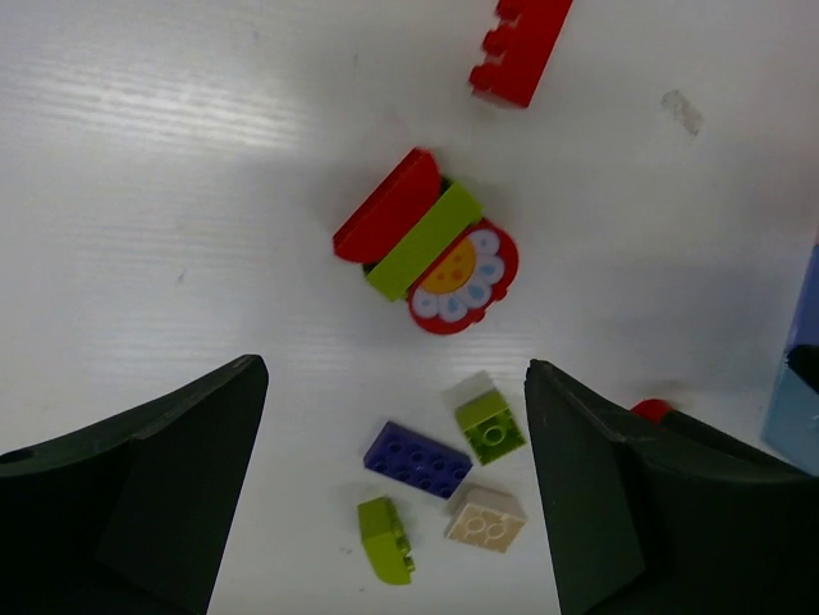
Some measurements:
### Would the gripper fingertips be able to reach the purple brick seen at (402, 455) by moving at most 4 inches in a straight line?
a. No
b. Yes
a. No

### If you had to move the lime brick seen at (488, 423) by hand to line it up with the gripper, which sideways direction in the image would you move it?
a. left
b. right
a. left

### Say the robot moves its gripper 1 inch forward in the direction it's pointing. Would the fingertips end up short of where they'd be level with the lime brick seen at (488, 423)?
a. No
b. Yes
b. Yes

